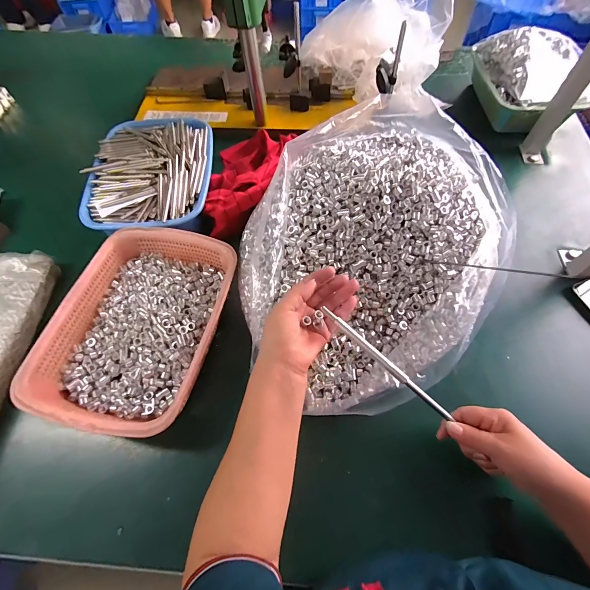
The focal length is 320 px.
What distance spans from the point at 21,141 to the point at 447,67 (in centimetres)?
107.4

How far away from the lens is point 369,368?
0.434 metres

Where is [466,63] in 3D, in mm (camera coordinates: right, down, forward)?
(446, -601, 804)

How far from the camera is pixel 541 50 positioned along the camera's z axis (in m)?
0.621

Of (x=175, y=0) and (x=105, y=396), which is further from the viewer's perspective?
(x=175, y=0)

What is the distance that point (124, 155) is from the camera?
1.954ft

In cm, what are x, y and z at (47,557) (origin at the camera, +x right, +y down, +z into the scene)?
(-27.9, 29.8, 37.1)

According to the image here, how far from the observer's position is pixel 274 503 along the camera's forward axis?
0.329 m

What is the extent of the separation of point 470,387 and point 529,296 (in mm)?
197

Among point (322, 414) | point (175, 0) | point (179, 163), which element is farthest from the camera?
point (175, 0)

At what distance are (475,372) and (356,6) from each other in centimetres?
74.5

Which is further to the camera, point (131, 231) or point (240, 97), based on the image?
point (240, 97)

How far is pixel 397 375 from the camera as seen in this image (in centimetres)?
37.8

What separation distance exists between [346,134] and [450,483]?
22.32 inches

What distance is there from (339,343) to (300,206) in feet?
0.691

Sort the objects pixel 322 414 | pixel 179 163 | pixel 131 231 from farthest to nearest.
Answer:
pixel 179 163 → pixel 131 231 → pixel 322 414

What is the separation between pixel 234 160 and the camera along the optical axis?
0.662 m

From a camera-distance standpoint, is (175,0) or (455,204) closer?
(455,204)

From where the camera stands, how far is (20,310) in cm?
49.4

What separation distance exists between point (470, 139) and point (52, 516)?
0.760 metres

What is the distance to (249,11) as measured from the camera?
51.7cm

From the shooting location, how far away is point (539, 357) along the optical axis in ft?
1.519

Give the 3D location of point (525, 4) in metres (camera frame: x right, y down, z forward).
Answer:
(1.050, -1.314, 1.392)
